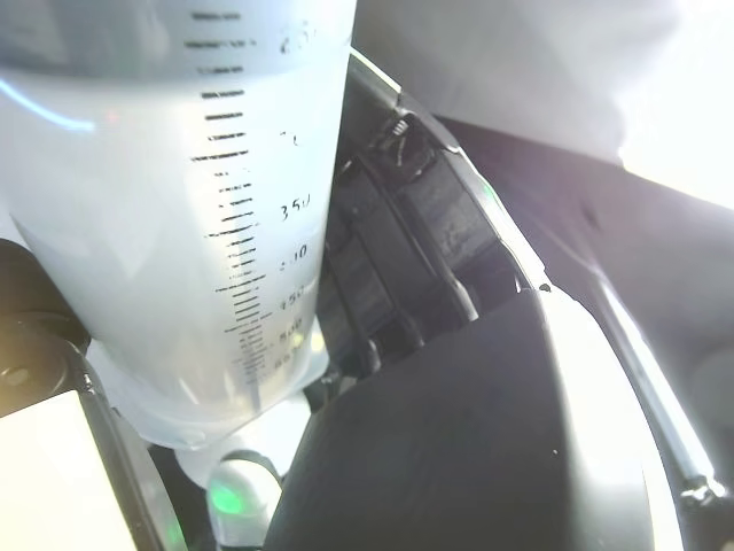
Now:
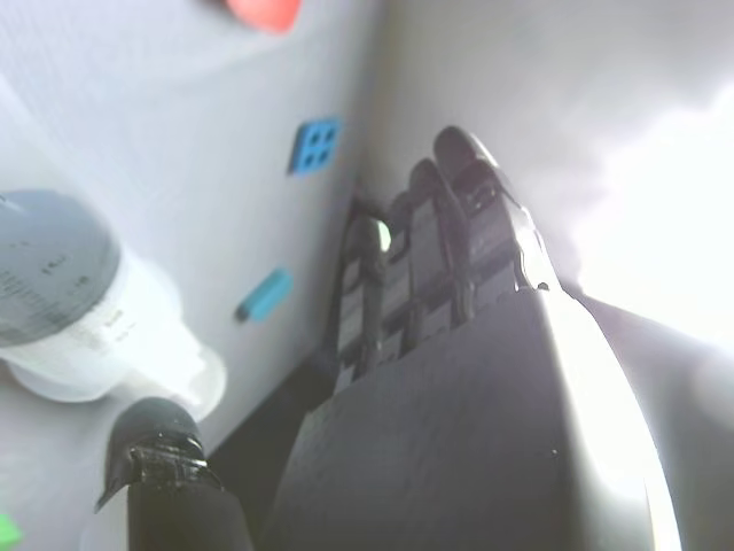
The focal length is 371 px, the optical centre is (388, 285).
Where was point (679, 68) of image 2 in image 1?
out of view
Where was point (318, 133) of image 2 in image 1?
out of view
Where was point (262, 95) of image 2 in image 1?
out of view
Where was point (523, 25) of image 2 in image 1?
out of view
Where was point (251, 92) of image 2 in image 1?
out of view
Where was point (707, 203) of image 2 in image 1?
out of view
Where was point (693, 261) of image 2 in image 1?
out of view
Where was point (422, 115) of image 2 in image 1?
out of view
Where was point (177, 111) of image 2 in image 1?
out of view
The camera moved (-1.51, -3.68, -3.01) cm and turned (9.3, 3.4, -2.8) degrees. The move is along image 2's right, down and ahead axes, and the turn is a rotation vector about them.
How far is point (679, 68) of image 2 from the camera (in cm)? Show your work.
In image 1: out of view, so can't triangulate
Depth ≈ 26.9 cm
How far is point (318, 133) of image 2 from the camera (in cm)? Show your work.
In image 1: out of view, so can't triangulate
Depth ≈ 29.8 cm
